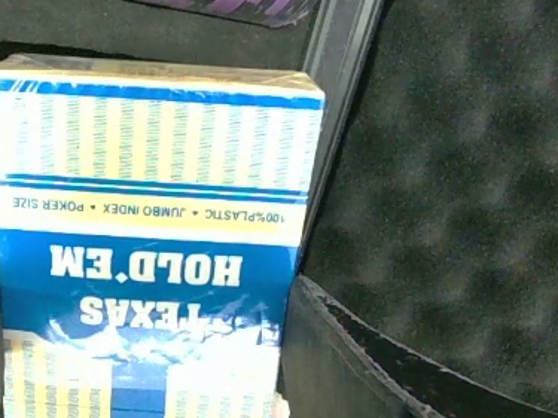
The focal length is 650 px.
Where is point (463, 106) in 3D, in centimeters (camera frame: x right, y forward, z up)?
(4.9, 19.0, 2.8)

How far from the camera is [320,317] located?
11.8cm

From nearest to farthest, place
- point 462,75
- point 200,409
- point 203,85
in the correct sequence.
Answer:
point 203,85 < point 200,409 < point 462,75

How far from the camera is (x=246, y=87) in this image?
0.122 m

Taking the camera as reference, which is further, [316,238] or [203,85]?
[316,238]

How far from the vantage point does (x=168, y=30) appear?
0.146 meters

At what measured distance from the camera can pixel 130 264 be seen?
0.430 ft

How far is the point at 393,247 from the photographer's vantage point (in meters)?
0.204

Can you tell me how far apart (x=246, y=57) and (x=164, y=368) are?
78mm

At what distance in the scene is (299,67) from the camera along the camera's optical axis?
0.558ft

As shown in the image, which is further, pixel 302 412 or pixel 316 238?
pixel 316 238

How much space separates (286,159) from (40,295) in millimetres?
59

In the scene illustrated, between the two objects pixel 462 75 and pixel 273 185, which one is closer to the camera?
pixel 273 185

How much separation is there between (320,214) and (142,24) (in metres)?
0.086

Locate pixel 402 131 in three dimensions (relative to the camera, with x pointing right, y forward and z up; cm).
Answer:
(3.4, 19.3, 2.2)

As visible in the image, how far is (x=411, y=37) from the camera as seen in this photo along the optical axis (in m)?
0.185

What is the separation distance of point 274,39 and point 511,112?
0.232ft

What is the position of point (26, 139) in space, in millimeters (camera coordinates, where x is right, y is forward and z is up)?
(-49, 118, 14)

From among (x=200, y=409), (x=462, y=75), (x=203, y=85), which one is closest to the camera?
(x=203, y=85)

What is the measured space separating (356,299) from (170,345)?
0.084 meters

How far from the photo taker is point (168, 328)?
138 millimetres

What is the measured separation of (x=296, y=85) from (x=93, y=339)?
69 mm

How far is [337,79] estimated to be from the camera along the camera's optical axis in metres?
0.175
